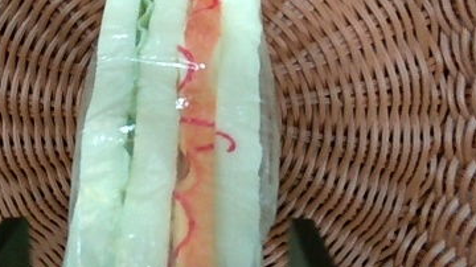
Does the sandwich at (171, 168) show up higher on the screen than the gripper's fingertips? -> Yes.
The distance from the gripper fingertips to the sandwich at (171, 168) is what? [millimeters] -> Roughly 41 mm.
